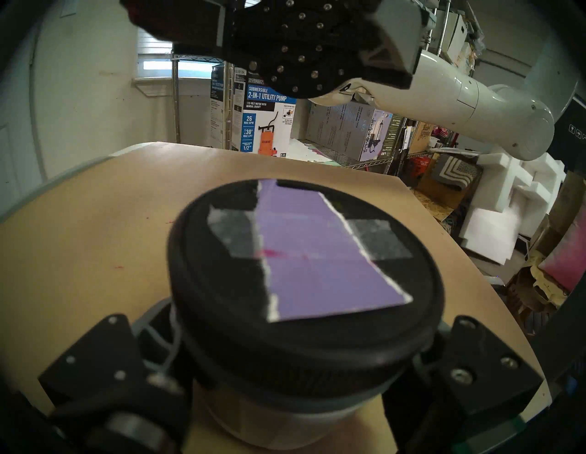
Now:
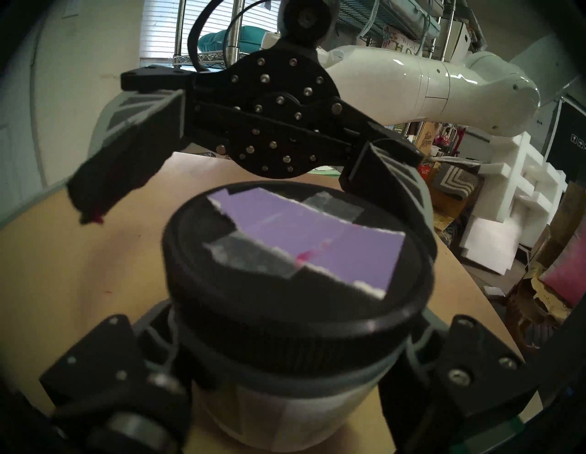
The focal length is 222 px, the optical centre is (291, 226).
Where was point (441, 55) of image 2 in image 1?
[437, 46]
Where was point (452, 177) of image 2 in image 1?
[451, 168]
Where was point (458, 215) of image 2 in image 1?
[458, 206]
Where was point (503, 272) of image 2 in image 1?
[503, 262]
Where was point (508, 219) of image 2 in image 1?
[507, 209]
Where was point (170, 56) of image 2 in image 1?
[168, 51]
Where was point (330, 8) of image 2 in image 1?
out of view
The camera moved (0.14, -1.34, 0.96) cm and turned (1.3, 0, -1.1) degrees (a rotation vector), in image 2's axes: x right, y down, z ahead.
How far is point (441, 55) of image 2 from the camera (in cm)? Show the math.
Match in image 1: (437, 46)
Lens distortion: too large to triangulate
Estimated depth ~ 117.0 cm
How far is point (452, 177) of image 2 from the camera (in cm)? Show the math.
Match in image 1: (451, 168)
Lens distortion: too large to triangulate
Estimated depth ~ 165.4 cm
